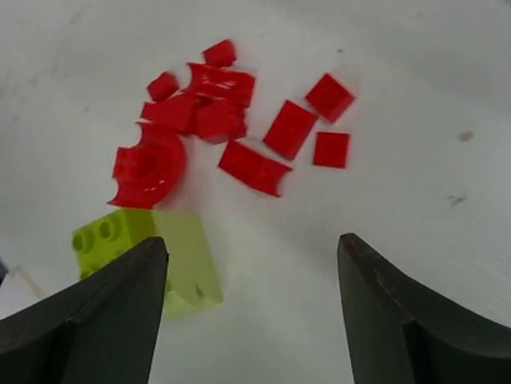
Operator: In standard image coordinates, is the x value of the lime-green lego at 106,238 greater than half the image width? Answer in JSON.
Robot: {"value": "no"}
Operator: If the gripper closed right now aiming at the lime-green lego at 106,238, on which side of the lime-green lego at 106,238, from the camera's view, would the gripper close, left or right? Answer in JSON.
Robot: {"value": "right"}
